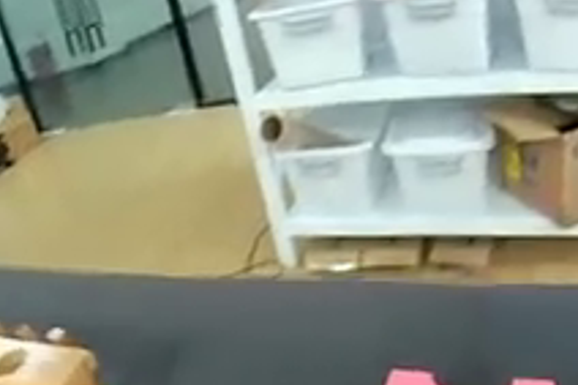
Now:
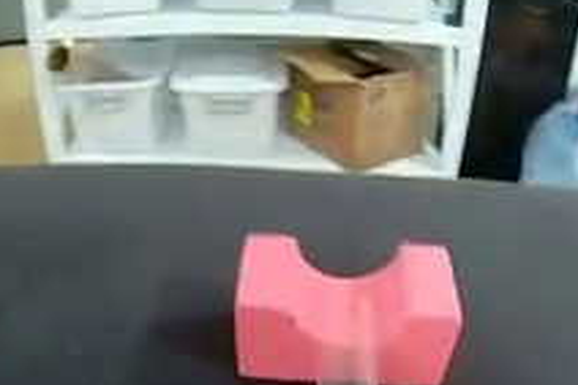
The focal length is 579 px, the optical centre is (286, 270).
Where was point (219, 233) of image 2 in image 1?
[385, 349]
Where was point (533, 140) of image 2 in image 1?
out of view
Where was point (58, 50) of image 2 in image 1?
[270, 120]
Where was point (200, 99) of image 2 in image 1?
[412, 162]
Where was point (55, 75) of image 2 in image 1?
[270, 144]
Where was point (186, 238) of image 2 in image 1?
[358, 355]
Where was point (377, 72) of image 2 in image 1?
out of view
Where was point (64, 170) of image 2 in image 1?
[262, 284]
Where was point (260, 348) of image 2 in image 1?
out of view
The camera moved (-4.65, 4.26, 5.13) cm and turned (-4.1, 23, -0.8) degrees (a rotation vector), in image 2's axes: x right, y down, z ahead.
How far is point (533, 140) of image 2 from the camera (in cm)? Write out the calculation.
Same point in image 1: out of view, so can't triangulate
Estimated depth ≈ 145.2 cm
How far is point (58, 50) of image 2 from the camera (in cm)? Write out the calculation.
Same point in image 1: (270, 120)
Lens distortion: too large to triangulate
Estimated depth ≈ 136.2 cm
